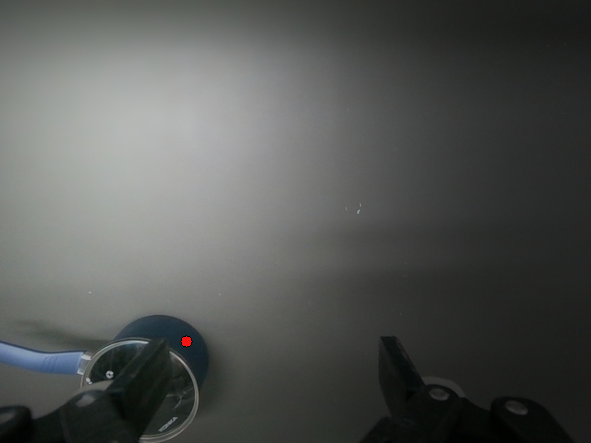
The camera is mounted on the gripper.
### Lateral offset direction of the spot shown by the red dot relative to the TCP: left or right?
Left

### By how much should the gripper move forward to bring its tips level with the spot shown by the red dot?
372 mm

